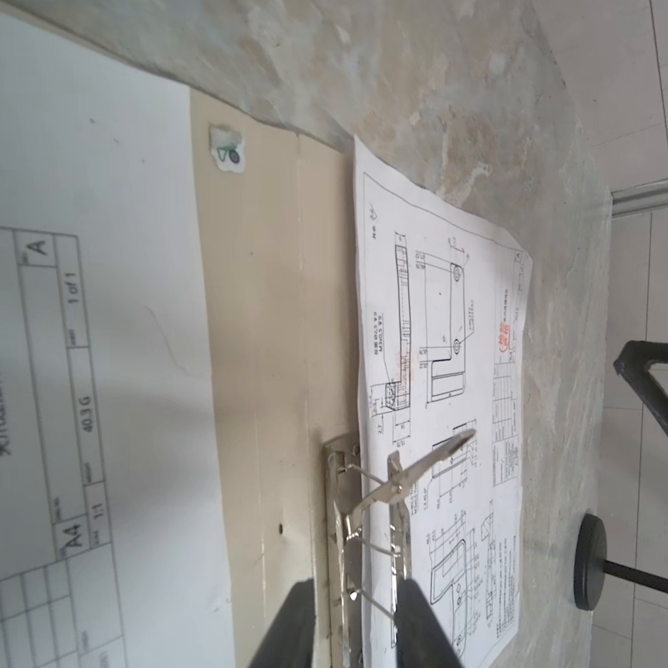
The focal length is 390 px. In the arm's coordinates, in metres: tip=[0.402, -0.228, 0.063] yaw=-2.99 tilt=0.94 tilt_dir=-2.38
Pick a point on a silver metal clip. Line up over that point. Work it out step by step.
Silver metal clip: pixel (348, 504)
Spot straight below the gripper: (233, 542)
Gap right in the picture ≈ 0.054 m
Gap up in the picture ≈ -0.001 m
Picture right, in the arm's axes = (cos(yaw), sin(yaw)) = (cos(-2.99), sin(-2.99)) = (-0.989, -0.151)
Picture up, in the arm's axes = (-sin(yaw), cos(yaw)) = (0.151, -0.989)
Move = gap right * picture right + gap up * picture up = 0.054 * (-0.989, -0.151) + (-0.001) * (0.151, -0.989) = (-0.054, -0.007) m
New position = tip + move = (0.402, -0.228) + (-0.054, -0.007) = (0.348, -0.235) m
Length of the move = sqrt((-0.054)^2 + (-0.007)^2) = 0.054 m
Lined up before moving (within 0.02 m)? 0.054 >= 0.02, so no
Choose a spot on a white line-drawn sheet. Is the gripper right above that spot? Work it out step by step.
White line-drawn sheet: pixel (441, 265)
Spot straight below the gripper: (233, 542)
Gap right in the picture ≈ 0.128 m
Gap up in the picture ≈ 0.109 m
Picture right, in the arm's axes = (cos(yaw), sin(yaw)) = (cos(-2.99), sin(-2.99)) = (-0.989, -0.151)
Picture up, in the arm's axes = (-sin(yaw), cos(yaw)) = (0.151, -0.989)
Move = gap right * picture right + gap up * picture up = 0.128 * (-0.989, -0.151) + 0.109 * (0.151, -0.989) = (-0.110, -0.127) m
New position = tip + move = (0.402, -0.228) + (-0.110, -0.127) = (0.292, -0.355) m
Length of the move = sqrt((-0.110)^2 + (-0.127)^2) = 0.168 m
Lined up (within 0.02 m)? 0.168 >= 0.02, so no
